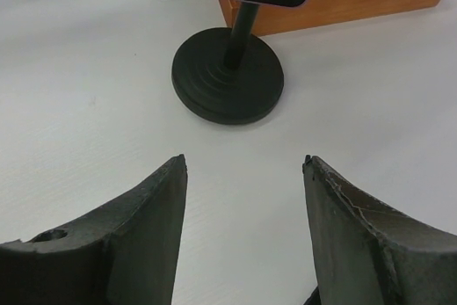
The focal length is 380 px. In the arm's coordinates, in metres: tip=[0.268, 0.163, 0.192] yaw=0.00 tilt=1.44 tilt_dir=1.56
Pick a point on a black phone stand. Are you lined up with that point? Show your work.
Black phone stand: pixel (227, 68)
Where the gripper would land, going straight down: (234, 260)
Gap right in the picture ≈ -0.012 m
Gap up in the picture ≈ 0.177 m
Picture right, in the arm's axes = (cos(yaw), sin(yaw)) = (cos(0.00), sin(0.00)) = (1.000, 0.000)
Picture up, in the arm's axes = (-sin(yaw), cos(yaw)) = (0.000, 1.000)
Move = gap right × picture right + gap up × picture up = -0.012 × (1.000, 0.000) + 0.177 × (0.000, 1.000) = (-0.012, 0.177) m
New position = tip + move = (0.268, 0.163) + (-0.012, 0.177) = (0.256, 0.340) m
Length of the move = √((-0.012)² + 0.177²) = 0.177 m
Lined up (within 0.02 m)? 0.177 ≥ 0.02, so no
